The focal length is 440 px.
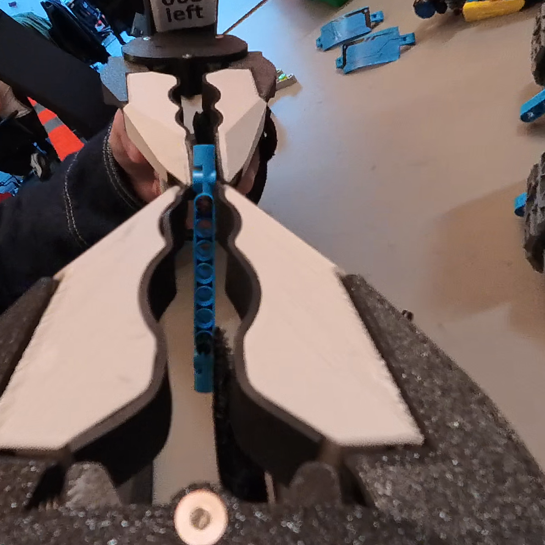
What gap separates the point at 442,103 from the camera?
1.015 ft

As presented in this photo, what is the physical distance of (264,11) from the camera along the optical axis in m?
0.644

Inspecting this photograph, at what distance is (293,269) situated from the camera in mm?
99

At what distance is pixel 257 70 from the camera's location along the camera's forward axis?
22.5 centimetres

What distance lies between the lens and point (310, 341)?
0.083 meters

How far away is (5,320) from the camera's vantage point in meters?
0.079

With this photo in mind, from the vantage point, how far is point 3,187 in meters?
3.775

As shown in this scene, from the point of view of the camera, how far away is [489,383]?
195mm
